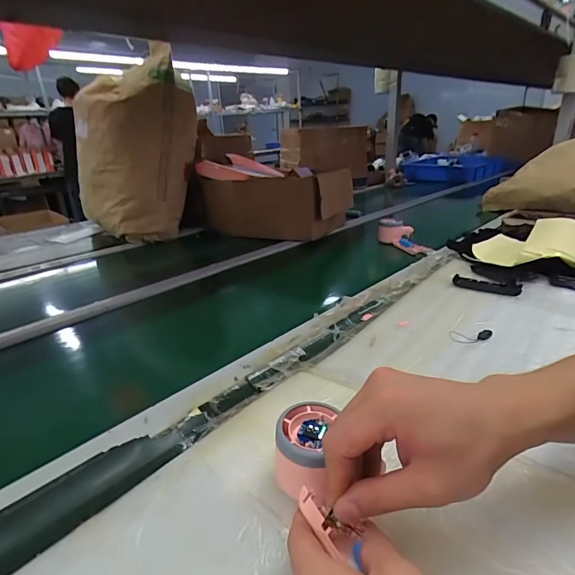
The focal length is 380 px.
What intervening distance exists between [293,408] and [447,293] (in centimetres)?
42.2

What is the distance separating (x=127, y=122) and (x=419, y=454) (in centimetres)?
99.6

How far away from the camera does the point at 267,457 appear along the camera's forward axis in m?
0.325

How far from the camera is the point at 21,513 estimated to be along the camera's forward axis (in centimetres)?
28.6

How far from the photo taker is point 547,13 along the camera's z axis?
1.090 meters

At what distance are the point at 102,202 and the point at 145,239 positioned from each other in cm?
15.3

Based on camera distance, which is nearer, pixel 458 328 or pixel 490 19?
pixel 458 328

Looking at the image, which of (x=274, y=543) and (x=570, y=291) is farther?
(x=570, y=291)

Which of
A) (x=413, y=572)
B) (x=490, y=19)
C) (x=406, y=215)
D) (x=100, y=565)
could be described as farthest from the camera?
(x=406, y=215)

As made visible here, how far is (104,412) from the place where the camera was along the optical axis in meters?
0.703

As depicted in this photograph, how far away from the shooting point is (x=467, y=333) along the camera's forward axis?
518 millimetres

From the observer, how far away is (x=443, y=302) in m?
0.598

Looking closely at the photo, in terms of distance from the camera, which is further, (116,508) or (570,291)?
(570,291)

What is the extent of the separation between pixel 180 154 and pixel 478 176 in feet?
5.167

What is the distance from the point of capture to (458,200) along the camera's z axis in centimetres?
176.0

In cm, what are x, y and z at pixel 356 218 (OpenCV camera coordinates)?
(21.7, -21.5, 119.9)

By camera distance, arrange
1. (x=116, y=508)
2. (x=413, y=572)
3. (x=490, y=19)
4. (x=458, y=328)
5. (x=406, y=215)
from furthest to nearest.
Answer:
1. (x=406, y=215)
2. (x=490, y=19)
3. (x=458, y=328)
4. (x=116, y=508)
5. (x=413, y=572)

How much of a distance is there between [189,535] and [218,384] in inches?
7.16

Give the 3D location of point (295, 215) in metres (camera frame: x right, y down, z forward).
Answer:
(0.022, -0.202, 1.073)

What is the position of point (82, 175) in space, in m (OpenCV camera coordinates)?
(-0.532, -0.291, 0.990)

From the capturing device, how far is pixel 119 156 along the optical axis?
3.145 ft

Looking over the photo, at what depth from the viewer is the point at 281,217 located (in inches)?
42.81

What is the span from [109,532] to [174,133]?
92.5cm
